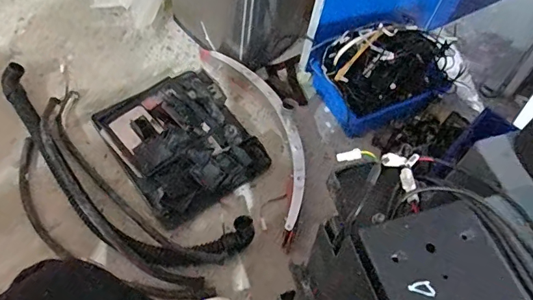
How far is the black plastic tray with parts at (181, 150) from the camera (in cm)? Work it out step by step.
Edges: (147, 88), (219, 201)
Real size: about 30.1 cm
Apparent size = sqrt((219 - 147)^2 + (201 - 88)^2) = 134 px
Focal length: about 440 px
Depth = focal length * real size / apparent size = 440 * 30.1 / 134 = 98.8 cm
